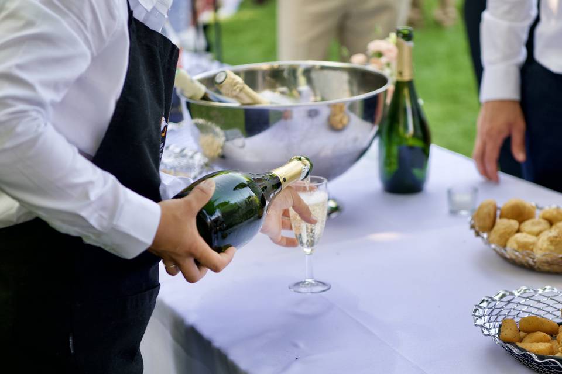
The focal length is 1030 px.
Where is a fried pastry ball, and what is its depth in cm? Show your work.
Pixel: (538, 347)
Edge pixels: (515, 343), (554, 350)
Span in the image = √((554 − 515)² + (350 − 343)²) = 40 px
Real span ≈ 5.2 cm
Distance from the camera = focal length × real span ÷ span in the image = 1030 × 5.2 ÷ 40 = 133.9 cm
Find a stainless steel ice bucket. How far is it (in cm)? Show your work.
Pixel: (298, 117)
Edge pixels: (194, 120), (384, 106)
Span in the image = √((384 − 194)² + (120 − 106)²) = 191 px
Real span ≈ 33.7 cm
Distance from the camera = focal length × real span ÷ span in the image = 1030 × 33.7 ÷ 191 = 181.7 cm
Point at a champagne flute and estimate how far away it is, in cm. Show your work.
Pixel: (311, 231)
Edge pixels: (307, 293), (313, 176)
Span in the image = √((313 − 307)² + (293 − 176)²) = 117 px
Real span ≈ 18.2 cm
Distance from the camera = focal length × real span ÷ span in the image = 1030 × 18.2 ÷ 117 = 160.2 cm
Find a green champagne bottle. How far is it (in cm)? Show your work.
Pixel: (404, 128)
Edge pixels: (403, 193), (405, 27)
Span in the image = √((405 − 403)² + (193 − 27)²) = 166 px
Real span ≈ 32.6 cm
Distance from the camera = focal length × real span ÷ span in the image = 1030 × 32.6 ÷ 166 = 202.3 cm
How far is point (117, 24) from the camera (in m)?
1.257
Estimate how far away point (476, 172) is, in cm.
214.6
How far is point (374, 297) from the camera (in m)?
1.598
